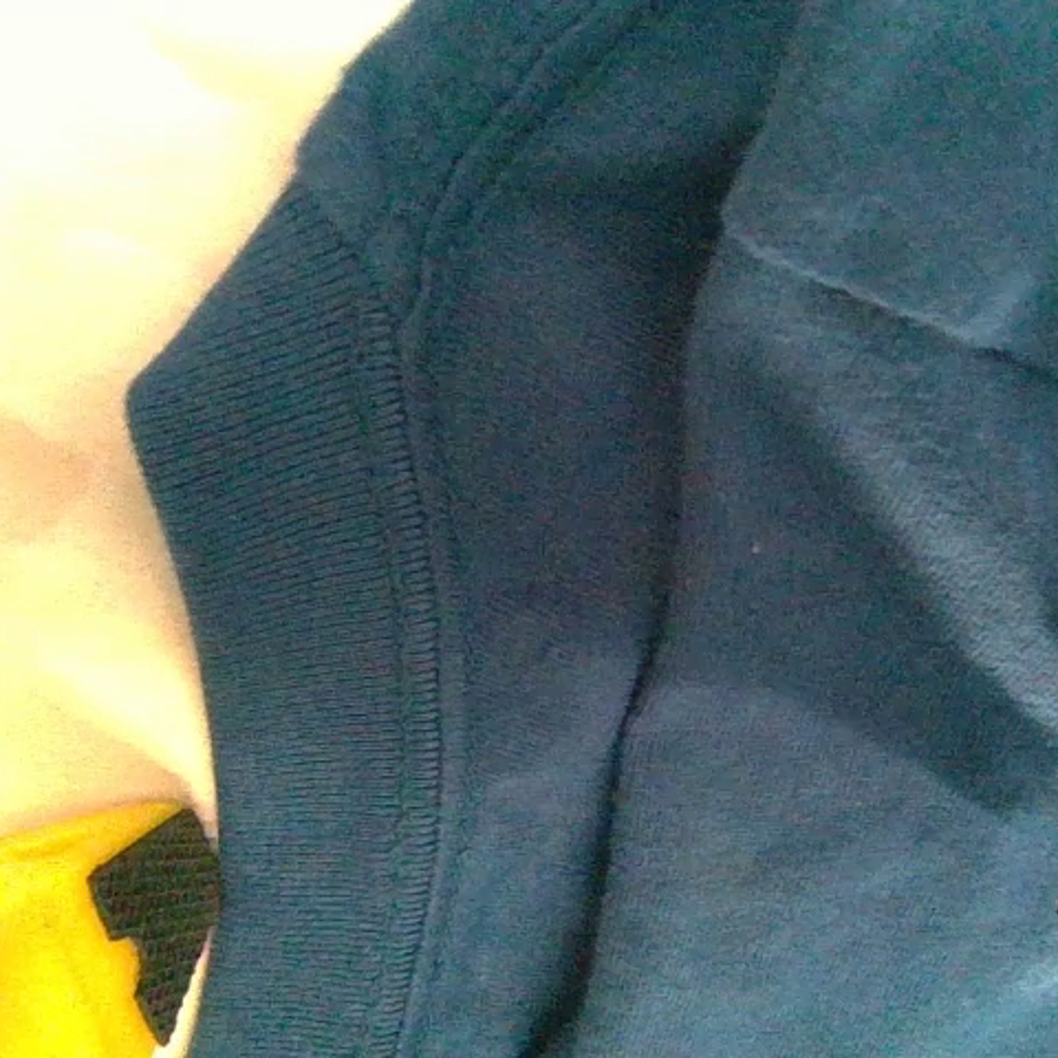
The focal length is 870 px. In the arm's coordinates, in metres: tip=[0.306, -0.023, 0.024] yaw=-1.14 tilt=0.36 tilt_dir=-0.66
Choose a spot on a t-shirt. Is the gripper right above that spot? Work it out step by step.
T-shirt: pixel (741, 450)
Where the gripper would land: (608, 802)
Error right in the picture ≈ 0.016 m
Error up in the picture ≈ 0.041 m
Picture right, in the arm's axes = (cos(yaw), sin(yaw)) = (cos(-1.14), sin(-1.14)) = (0.418, -0.909)
Picture up, in the arm's axes = (-sin(yaw), cos(yaw)) = (0.909, 0.418)
Move = error right × picture right + error up × picture up = 0.016 × (0.418, -0.909) + 0.041 × (0.909, 0.418) = (0.044, 0.003) m
New position = tip + move = (0.306, -0.023) + (0.044, 0.003) = (0.350, -0.020) m
Distance to move = √(0.044² + 0.003²) = 0.044 m
Lined up (within 0.02 m)? 0.044 ≥ 0.02, so no
